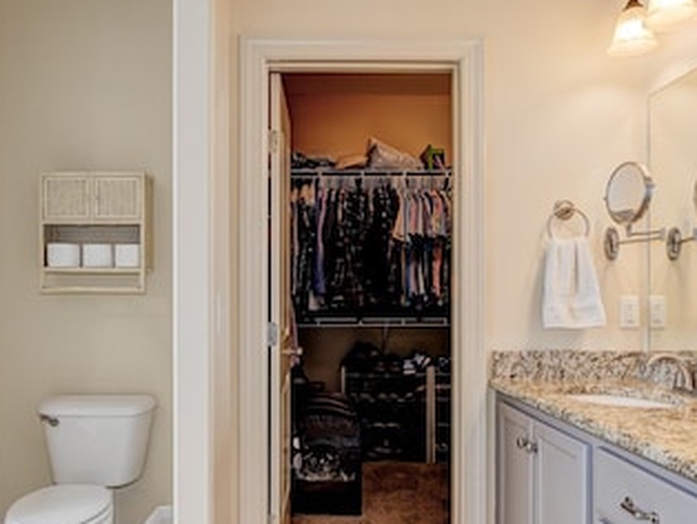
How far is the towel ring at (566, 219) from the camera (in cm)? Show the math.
Edge pixels: (546, 227), (591, 227)
True size: about 16.9 cm
Size in pixels = 591 - 546 = 45 px
Focal length: about 600 px
Depth = focal length * true size / size in pixels = 600 * 16.9 / 45 = 225.3 cm
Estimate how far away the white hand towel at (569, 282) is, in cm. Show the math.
Edge pixels: (574, 236), (574, 329)
True size: about 33.8 cm
Size in pixels = 329 - 236 = 93 px
Depth = focal length * true size / size in pixels = 600 * 33.8 / 93 = 218.1 cm
